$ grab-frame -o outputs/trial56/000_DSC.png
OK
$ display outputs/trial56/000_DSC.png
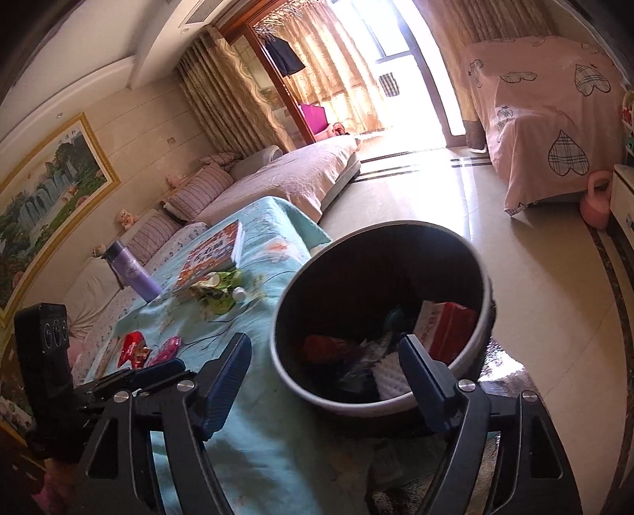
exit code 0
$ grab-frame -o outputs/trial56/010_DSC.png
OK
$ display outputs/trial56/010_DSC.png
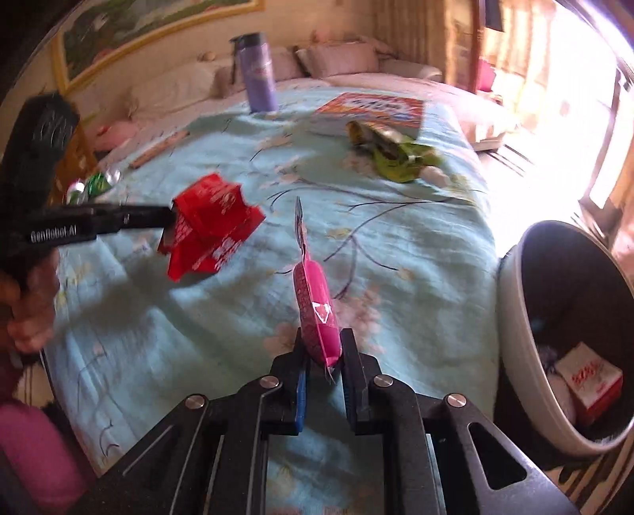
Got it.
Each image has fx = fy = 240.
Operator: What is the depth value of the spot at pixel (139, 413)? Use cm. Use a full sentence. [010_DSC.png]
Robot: From the lens, the spot at pixel (139, 413) is about 9.8 centimetres away.
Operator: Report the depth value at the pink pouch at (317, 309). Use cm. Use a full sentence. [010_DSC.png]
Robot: From the look of it, the pink pouch at (317, 309) is 10.2 centimetres from the camera.
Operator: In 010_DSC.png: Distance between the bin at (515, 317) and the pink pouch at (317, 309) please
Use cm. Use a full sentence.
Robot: The direct distance between the bin at (515, 317) and the pink pouch at (317, 309) works out to 10.9 centimetres.
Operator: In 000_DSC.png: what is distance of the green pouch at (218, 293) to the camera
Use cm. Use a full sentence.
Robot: The green pouch at (218, 293) sits 36.4 centimetres from the camera.
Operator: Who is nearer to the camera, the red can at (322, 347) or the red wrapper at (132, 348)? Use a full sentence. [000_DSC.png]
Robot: Looking at the red can at (322, 347) and the red wrapper at (132, 348), what sits nearer the lens is the red can.
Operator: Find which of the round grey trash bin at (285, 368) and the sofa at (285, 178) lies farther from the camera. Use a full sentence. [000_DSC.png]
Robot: Of the round grey trash bin at (285, 368) and the sofa at (285, 178), the one farther from the camera is the sofa.
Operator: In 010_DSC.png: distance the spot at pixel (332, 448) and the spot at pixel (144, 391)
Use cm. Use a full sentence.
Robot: The spot at pixel (144, 391) lies at a distance from the spot at pixel (332, 448) of about 11.5 centimetres.
